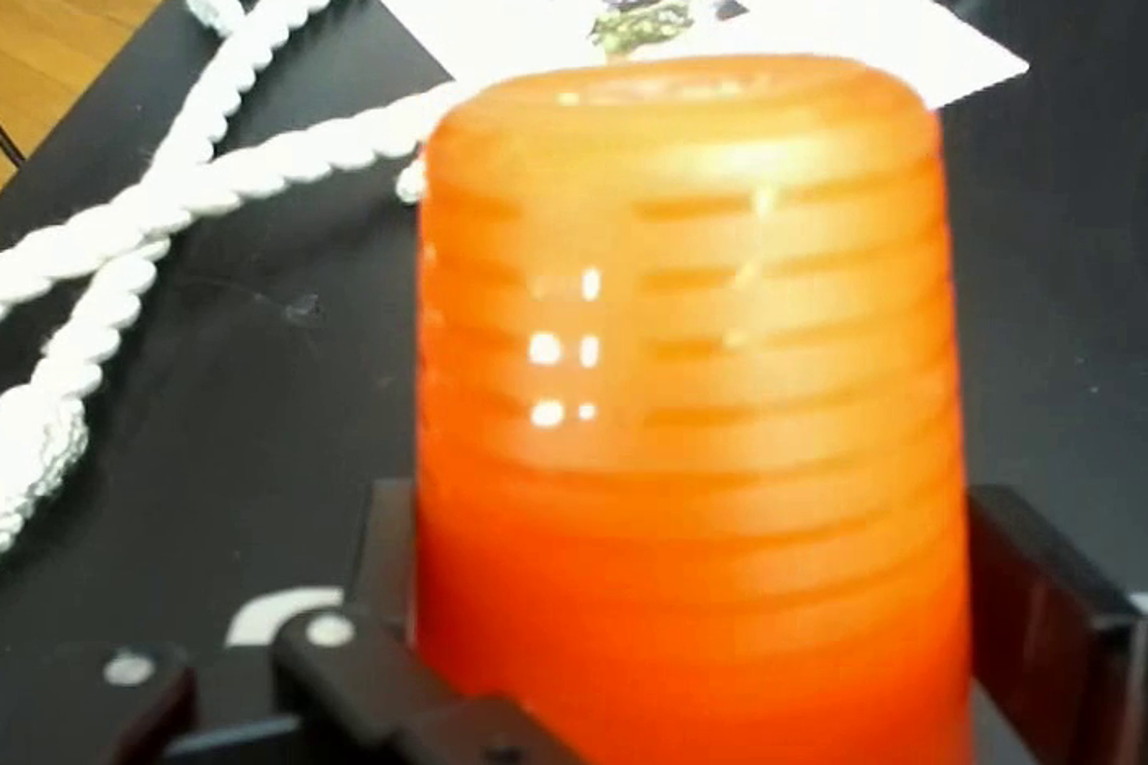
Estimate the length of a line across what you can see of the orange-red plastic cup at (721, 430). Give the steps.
Real size ≈ 6.4 cm
Edge pixels: (418, 438), (959, 424)
Size in pixels = √((959 − 418)² + (438 − 424)²) = 541 px
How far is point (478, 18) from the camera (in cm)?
34.8
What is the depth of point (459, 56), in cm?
33.6
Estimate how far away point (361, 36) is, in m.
0.348
